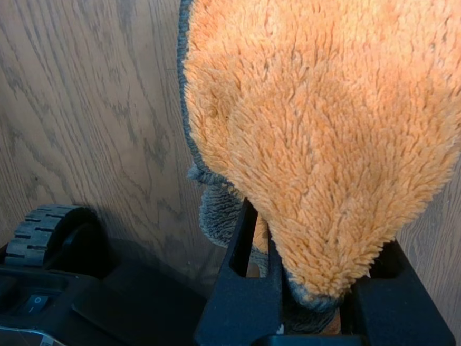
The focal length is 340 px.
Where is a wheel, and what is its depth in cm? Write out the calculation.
Pixel: (54, 220)
Endpoints: (31, 212), (59, 251)
Apparent size = √((59 − 31)² + (251 − 212)²) = 48 px
Physical size ≈ 6.5 cm
Depth = focal length × physical size ÷ apparent size = 340 × 6.5 ÷ 48 = 46.0 cm
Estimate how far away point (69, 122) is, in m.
0.468
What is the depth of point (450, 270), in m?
0.502
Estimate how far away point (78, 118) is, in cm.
46.5
